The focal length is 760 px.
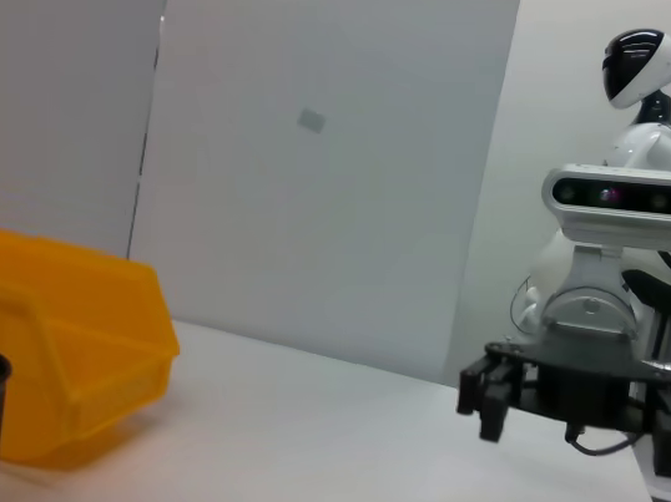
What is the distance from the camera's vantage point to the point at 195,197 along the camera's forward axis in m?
0.905

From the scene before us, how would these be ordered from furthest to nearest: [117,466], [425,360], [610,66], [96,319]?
1. [610,66]
2. [425,360]
3. [96,319]
4. [117,466]

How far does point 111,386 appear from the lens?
0.510 meters

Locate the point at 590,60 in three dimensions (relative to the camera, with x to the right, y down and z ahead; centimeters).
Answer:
(83.2, -62.4, 247.0)

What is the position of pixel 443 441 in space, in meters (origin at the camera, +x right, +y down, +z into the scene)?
(0.094, 0.166, 0.666)

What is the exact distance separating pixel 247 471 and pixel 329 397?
18.7 cm

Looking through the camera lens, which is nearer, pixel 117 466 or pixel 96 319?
pixel 117 466

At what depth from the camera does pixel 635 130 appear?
200.4 centimetres

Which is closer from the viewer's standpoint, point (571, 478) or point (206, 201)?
point (571, 478)

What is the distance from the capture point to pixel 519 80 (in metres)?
2.525

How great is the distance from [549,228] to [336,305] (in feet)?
5.963

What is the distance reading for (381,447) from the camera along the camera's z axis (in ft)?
2.059

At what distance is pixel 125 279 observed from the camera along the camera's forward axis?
592 mm

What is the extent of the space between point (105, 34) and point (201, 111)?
0.458 ft

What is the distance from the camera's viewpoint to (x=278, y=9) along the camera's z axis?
0.860 metres

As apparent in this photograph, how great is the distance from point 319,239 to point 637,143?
1.370m

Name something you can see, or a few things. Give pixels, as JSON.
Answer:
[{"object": "trash can", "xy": [59, 346]}]

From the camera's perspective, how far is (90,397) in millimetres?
484
